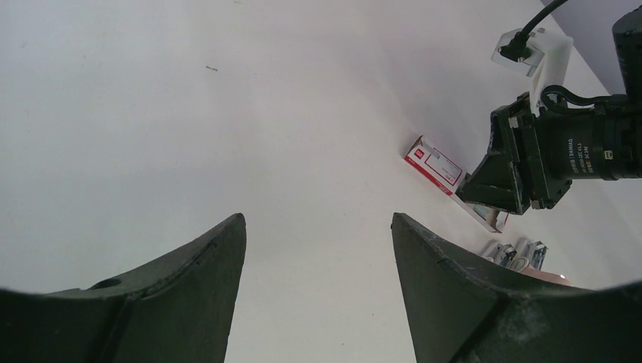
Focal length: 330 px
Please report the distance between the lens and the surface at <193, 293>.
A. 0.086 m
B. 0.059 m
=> A.
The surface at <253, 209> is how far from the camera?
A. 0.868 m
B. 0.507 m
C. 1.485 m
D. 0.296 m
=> D.
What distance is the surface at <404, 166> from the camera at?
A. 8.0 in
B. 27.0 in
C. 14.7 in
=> C.
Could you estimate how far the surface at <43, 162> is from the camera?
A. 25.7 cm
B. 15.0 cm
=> A.
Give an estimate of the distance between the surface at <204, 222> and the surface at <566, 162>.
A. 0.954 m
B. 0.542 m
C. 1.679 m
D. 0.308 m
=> D.
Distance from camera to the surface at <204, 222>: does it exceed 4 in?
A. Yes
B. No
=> A.
